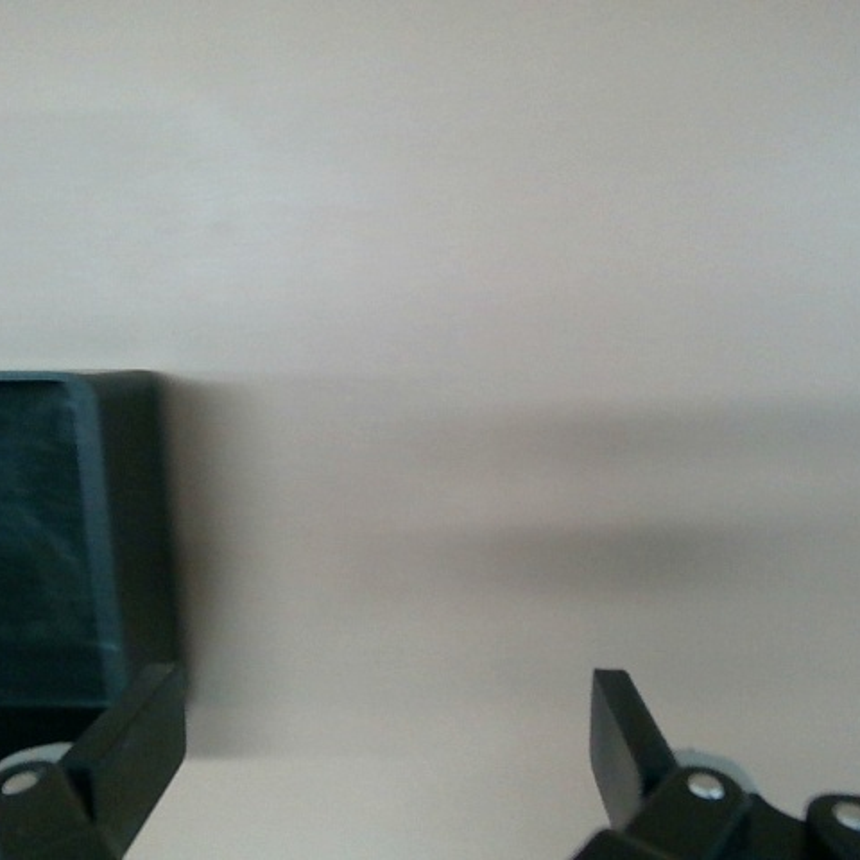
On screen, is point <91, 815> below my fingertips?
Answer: Yes.
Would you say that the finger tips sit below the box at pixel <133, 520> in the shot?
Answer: Yes.
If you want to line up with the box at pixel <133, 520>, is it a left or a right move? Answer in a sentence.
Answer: The answer is left.
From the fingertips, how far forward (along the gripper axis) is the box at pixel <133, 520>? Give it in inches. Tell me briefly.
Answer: Something like 8.7 inches.
